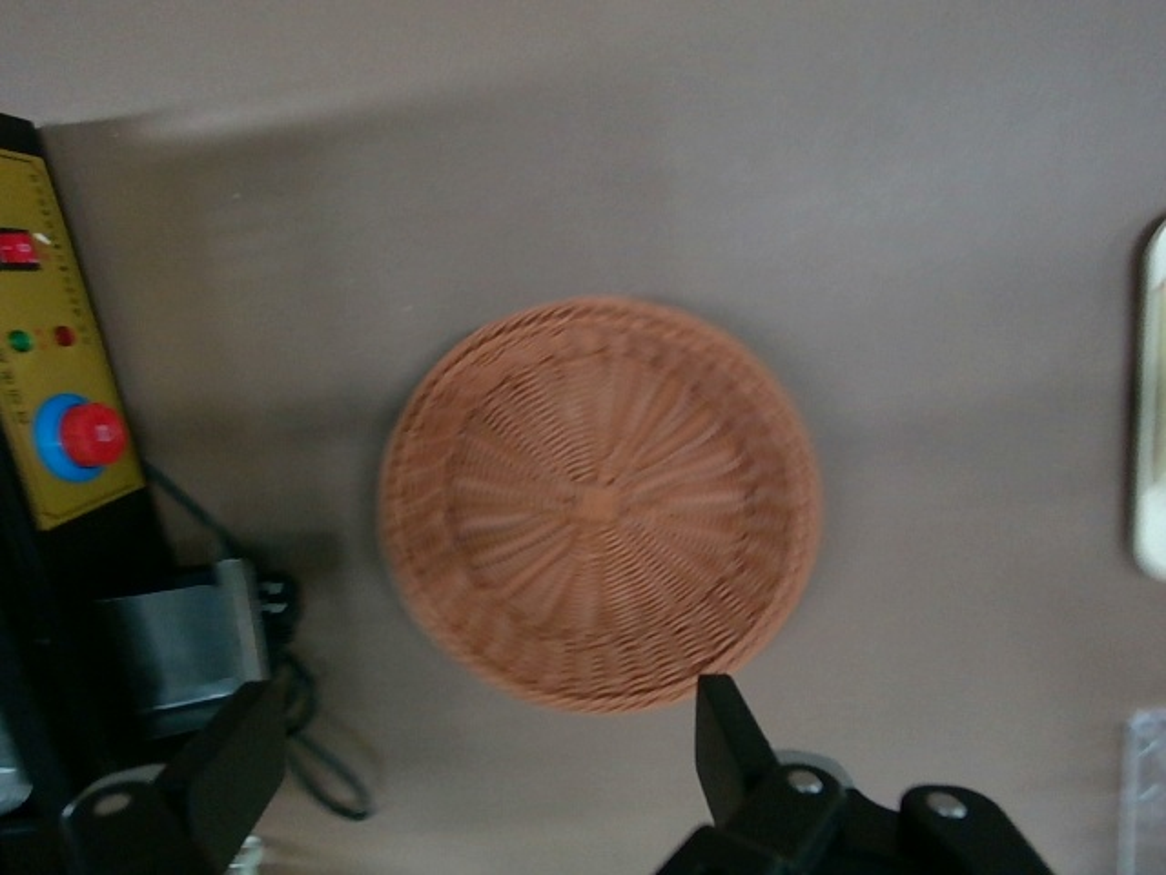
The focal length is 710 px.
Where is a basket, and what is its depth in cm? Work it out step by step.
Location: (602, 500)
Endpoints: (400, 584), (802, 426)
Size in the image = √((802 − 400)² + (584 − 426)²) = 432 px
Physical size ≈ 29.1 cm
Depth = focal length × physical size / size in the image = 710 × 29.1 / 432 = 47.8 cm
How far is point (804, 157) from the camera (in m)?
0.464
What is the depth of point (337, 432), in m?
0.521
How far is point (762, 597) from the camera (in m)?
0.500
